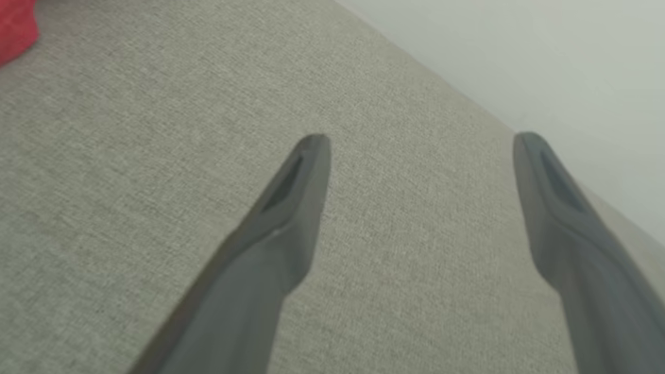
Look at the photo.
The z-distance from the camera to point (x=498, y=47) is 59.4 cm.
The range from the camera to point (x=387, y=53) is 41.6 cm.
The distance between the lens and point (x=102, y=328) is 19.4 cm.
